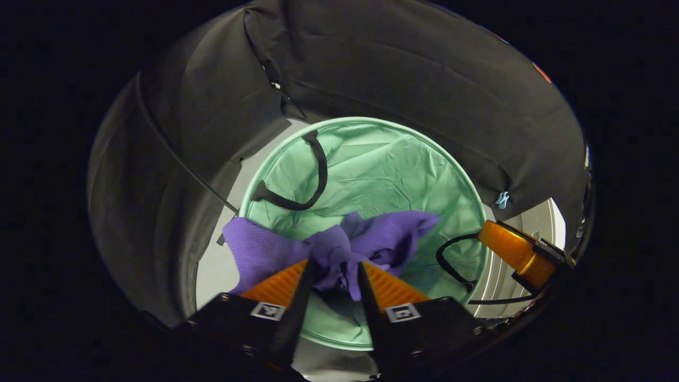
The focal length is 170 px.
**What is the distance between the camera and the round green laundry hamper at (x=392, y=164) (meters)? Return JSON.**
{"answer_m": 0.247}

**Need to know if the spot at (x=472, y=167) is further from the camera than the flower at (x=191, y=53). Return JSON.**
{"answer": null}

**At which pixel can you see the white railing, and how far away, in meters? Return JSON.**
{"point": null, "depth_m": null}

